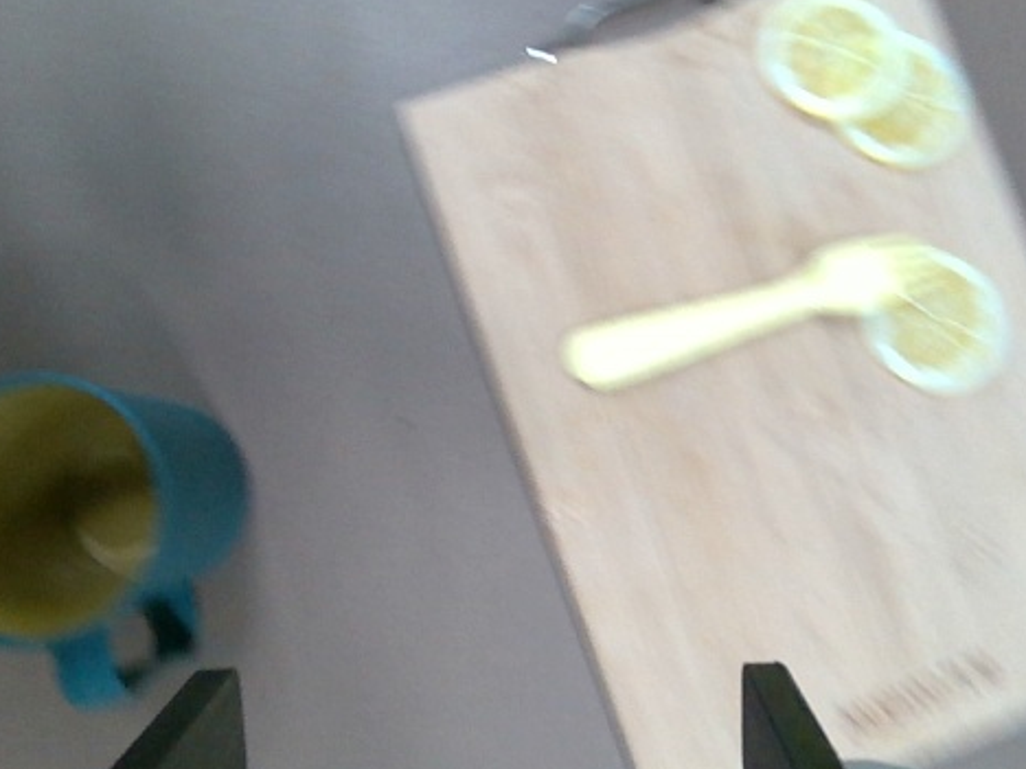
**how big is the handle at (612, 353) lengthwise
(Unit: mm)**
110 millimetres

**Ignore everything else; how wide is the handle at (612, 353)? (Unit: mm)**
23 millimetres

